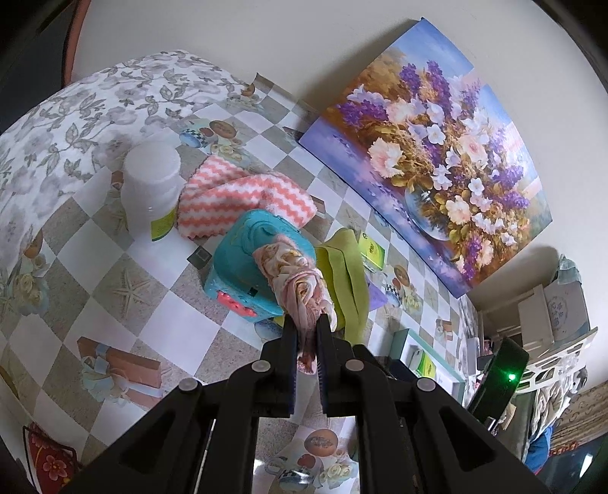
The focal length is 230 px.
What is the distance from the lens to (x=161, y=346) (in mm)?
187

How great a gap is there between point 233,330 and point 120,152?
28.8 centimetres

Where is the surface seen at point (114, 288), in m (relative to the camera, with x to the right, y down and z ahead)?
(-0.190, 0.028, 0.178)

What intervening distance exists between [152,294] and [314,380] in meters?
0.211

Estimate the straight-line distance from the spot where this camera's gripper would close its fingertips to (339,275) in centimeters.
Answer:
13.1

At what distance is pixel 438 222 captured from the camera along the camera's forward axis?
0.461 m

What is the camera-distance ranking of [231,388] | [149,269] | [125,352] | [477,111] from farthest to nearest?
1. [477,111]
2. [149,269]
3. [125,352]
4. [231,388]

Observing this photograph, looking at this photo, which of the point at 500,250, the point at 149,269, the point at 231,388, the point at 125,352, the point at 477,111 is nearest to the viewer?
the point at 231,388

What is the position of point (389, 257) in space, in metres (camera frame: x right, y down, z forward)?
(0.173, -0.007, 0.442)

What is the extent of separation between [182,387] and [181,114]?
16.29 inches

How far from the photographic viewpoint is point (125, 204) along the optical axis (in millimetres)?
156

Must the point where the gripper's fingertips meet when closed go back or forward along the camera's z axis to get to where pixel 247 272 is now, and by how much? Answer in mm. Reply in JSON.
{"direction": "forward", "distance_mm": 46}

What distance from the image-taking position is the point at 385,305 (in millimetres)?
384

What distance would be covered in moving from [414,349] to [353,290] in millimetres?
236

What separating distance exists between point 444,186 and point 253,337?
0.462m

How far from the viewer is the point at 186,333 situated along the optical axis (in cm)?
20.7

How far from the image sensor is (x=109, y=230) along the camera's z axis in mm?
191

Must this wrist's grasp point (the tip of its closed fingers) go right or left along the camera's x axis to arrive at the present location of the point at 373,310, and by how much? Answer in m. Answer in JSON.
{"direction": "right", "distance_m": 0.104}

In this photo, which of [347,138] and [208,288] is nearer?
[208,288]

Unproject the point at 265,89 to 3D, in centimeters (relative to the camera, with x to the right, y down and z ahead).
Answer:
(-8.3, -37.9, 40.8)

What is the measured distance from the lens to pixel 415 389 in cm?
6.3

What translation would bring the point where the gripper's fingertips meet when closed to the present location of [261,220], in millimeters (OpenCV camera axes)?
(-36, -70, 71)

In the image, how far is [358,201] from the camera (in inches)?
18.12

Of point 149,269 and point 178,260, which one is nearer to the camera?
point 149,269

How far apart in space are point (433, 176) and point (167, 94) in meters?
0.555

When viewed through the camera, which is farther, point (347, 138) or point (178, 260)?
point (347, 138)

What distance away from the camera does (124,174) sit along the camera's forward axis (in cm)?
13.1
